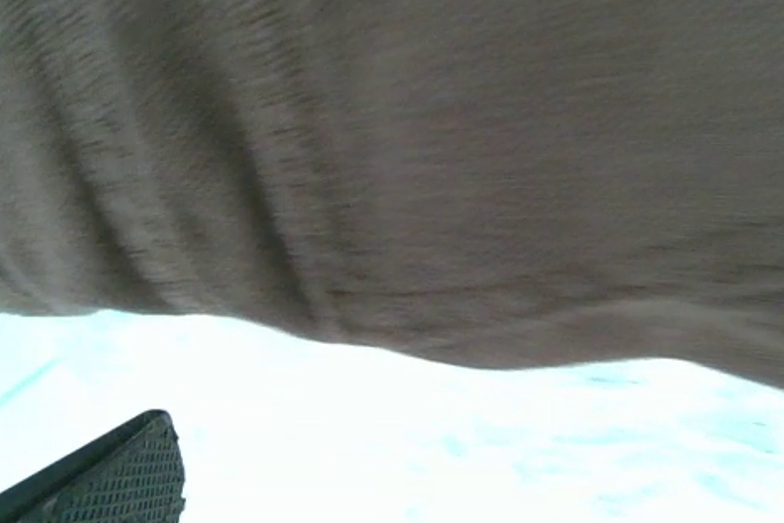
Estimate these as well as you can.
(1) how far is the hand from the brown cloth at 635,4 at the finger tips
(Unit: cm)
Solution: 6.8 cm.
